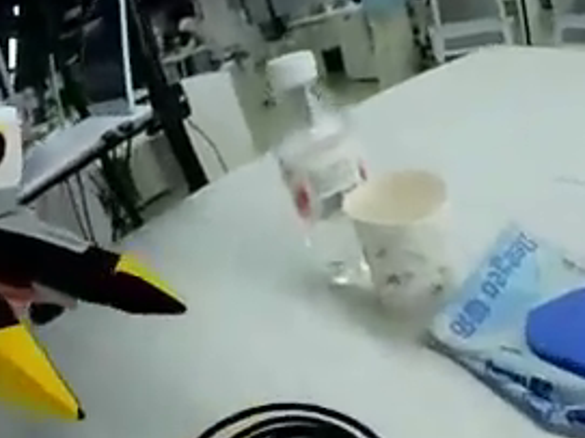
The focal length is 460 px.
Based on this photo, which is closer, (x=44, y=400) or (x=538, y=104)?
(x=44, y=400)

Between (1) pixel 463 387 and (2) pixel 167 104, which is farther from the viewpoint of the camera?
(2) pixel 167 104

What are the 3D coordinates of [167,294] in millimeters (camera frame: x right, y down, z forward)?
(-74, 42, 258)

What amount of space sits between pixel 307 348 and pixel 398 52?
3639 millimetres

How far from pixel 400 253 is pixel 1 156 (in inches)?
9.33

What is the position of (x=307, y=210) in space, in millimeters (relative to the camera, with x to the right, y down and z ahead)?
(11, -6, 321)

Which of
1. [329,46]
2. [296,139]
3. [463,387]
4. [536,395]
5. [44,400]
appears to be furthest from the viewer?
[329,46]

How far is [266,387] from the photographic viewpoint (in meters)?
0.283

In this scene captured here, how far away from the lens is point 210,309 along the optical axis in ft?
1.263

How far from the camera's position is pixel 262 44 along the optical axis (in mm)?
5012

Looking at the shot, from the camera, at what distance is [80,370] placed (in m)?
0.373

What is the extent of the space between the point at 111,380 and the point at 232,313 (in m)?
0.121

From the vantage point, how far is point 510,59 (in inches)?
33.35

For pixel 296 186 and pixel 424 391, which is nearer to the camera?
pixel 424 391

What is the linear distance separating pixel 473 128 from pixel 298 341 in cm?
39.1

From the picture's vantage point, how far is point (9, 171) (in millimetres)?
221

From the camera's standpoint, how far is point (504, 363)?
0.721ft

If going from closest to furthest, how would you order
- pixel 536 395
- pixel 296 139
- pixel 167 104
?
pixel 536 395
pixel 296 139
pixel 167 104

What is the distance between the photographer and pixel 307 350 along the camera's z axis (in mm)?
302

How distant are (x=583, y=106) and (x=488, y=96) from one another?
0.167 meters

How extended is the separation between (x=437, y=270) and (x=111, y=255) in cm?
20.0

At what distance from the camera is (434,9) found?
2511mm

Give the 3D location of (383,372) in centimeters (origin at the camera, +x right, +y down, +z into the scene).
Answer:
(5.3, 9.3, 26.1)
